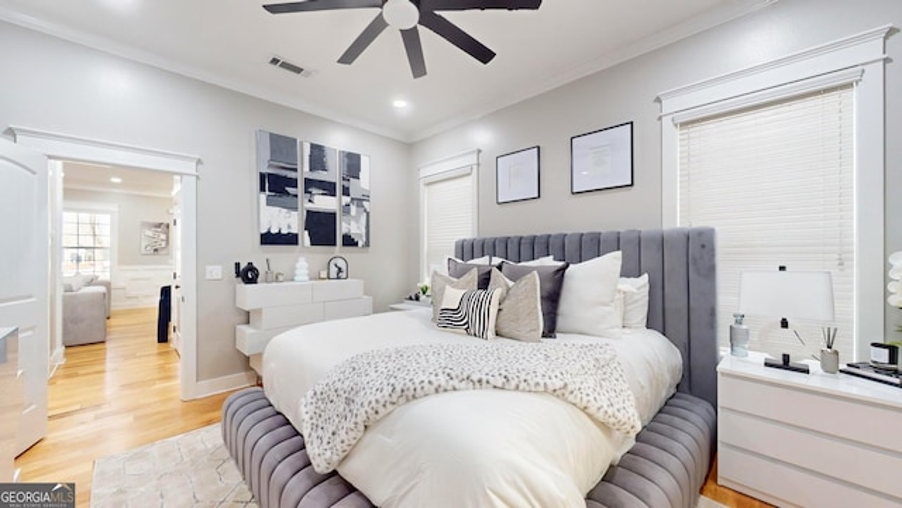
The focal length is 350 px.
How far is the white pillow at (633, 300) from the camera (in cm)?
241.4
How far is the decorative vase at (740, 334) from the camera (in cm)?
205.3
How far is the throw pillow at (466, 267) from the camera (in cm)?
274.2
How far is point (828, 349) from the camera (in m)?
1.703
